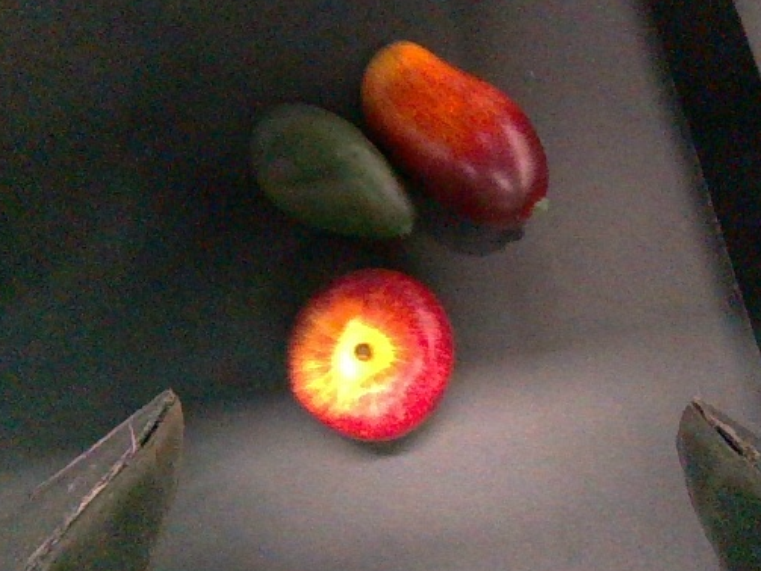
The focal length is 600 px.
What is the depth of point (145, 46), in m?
0.391
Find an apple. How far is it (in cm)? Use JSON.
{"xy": [368, 352], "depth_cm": 25.4}
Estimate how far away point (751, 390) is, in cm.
31.0
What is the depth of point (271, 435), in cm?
31.4
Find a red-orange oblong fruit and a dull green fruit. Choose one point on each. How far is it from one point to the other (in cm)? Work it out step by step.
Red-orange oblong fruit: pixel (456, 129), depth ≈ 29.8 cm
Dull green fruit: pixel (332, 174), depth ≈ 30.1 cm
Difference in the image plane ≈ 6.5 cm
Depth difference = 30.1 - 29.8 = 0.3 cm
Total distance = sqrt(difference in the image plane^2 + depth difference^2) = sqrt(6.5^2 + 0.3^2) = 6.5 cm
